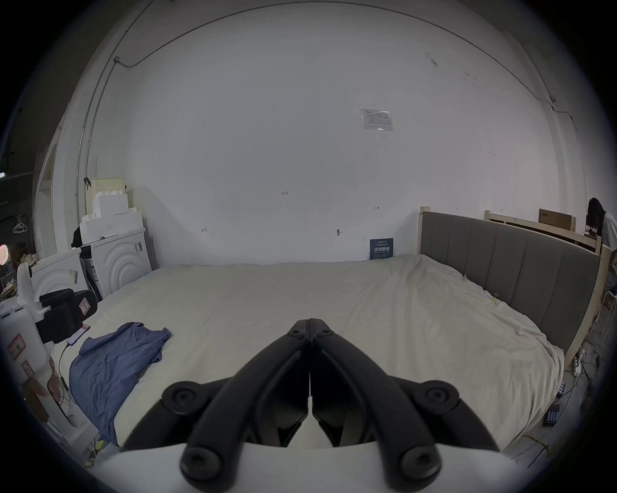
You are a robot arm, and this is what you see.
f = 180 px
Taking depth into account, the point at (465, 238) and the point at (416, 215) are 547 millimeters apart.
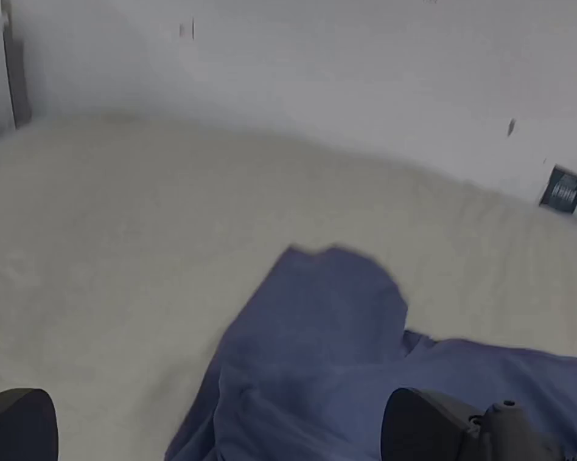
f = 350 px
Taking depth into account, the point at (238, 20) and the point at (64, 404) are 937 millimeters apart.
